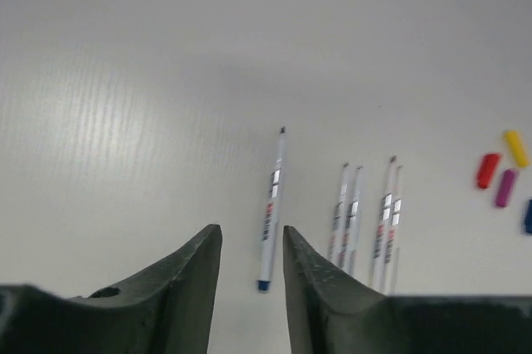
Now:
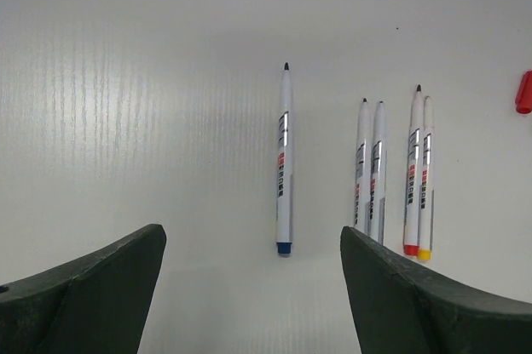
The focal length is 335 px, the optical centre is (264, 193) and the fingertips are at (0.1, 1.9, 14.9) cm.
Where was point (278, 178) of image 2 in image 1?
[264, 224]
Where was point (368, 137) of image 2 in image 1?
[346, 196]
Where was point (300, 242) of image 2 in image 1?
[277, 281]
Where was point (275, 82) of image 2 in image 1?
[272, 140]
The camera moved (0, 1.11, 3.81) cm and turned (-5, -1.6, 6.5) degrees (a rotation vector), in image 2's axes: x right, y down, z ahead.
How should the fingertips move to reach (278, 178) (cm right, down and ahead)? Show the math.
Same point in image 1: (264, 224)
Lens distortion: small
Without the rotation = (264, 224) rotated by (5, 1.6, -6.5) degrees = (275, 194)
Parallax in y = 194 - 178 = 16 px
Pixels from centre = 194 - 193 = 1 px
Depth = (focal length * move down - pixels from centre * move ahead) / parallax = (335 * 1.11 - 1 * 3.81) / 16 = (371.85 - 3.81) / 16 = 368.04 / 16 = 23.0 cm
Right of the camera = (x - centre x) * depth / focal length = (278 - 264) * 23.0 / 335 = 1.0 cm
Down from the camera = (y - centre y) * depth / focal length = (178 - 193) * 23.0 / 335 = -1.0 cm
From the fingertips = (right, down, depth) - fingertips = (1.0, -1.0, 23.0) - (0.1, 1.9, 14.9) = (0.9, -2.9, 8.1) cm
Between the fingers? no
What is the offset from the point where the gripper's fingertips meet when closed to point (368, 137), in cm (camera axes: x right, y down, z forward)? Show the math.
Same point in image 1: (346, 196)
Lens distortion: small
Without the rotation = (346, 196) rotated by (5, 1.6, -6.5) degrees = (354, 157)
Parallax in y = 157 - 137 = 20 px
Pixels from centre = 157 - 193 = -36 px
Depth = (focal length * move down - pixels from centre * move ahead) / parallax = (335 * 1.11 - (-36) * 3.81) / 20 = (371.85 - (-137.16)) / 20 = 509.01 / 20 = 25.5 cm
Right of the camera = (x - centre x) * depth / focal length = (368 - 264) * 25.5 / 335 = 7.9 cm
Down from the camera = (y - centre y) * depth / focal length = (137 - 193) * 25.5 / 335 = -4.3 cm
From the fingertips = (right, down, depth) - fingertips = (7.9, -4.3, 25.5) - (0.1, 1.9, 14.9) = (7.8, -6.2, 10.6) cm
Between the fingers? no
